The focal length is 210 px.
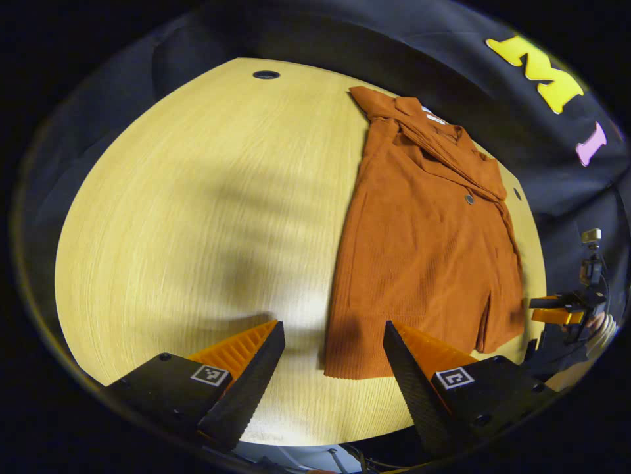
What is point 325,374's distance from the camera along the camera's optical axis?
138 mm

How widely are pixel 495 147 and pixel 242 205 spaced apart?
736 millimetres

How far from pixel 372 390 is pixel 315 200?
22.3 centimetres

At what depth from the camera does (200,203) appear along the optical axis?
0.175 meters

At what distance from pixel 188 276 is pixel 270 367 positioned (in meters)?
0.105

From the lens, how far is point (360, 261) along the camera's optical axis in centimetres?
18.1

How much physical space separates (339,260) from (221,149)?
0.187 meters

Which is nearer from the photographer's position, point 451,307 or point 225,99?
point 451,307

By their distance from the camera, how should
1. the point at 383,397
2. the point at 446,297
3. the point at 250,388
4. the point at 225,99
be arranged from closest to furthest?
the point at 250,388 < the point at 383,397 < the point at 446,297 < the point at 225,99

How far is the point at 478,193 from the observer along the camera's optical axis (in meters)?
0.297

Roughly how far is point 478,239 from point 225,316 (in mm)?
339

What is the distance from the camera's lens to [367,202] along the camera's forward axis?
20.7 cm

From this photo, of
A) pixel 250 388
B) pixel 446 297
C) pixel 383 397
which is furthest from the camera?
pixel 446 297

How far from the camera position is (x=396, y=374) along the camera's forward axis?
3.79 inches

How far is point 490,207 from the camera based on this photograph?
0.308m

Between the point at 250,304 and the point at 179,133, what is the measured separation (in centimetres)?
24.6

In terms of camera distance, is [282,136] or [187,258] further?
[282,136]

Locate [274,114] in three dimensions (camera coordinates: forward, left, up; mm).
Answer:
(242, 62, 190)

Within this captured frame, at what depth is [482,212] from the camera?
28.2 cm

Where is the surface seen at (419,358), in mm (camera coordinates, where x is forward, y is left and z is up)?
(81, -51, -71)

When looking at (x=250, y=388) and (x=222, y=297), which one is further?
(x=222, y=297)

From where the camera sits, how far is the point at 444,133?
1.191 ft

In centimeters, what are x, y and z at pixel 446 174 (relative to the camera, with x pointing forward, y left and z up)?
(27.1, -20.3, 11.4)
